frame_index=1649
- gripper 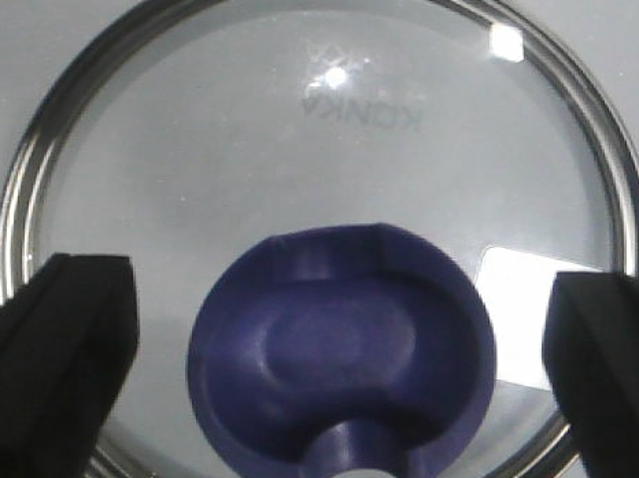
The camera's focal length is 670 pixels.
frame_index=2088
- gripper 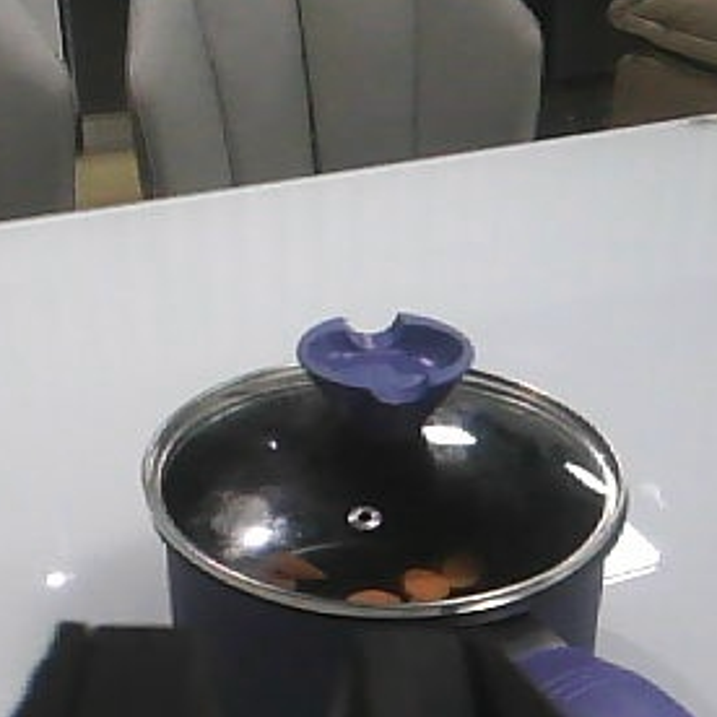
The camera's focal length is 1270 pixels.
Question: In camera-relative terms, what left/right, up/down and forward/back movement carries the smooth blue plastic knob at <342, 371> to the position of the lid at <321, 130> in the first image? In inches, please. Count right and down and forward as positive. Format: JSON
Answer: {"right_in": 0, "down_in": -2, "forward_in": 2}

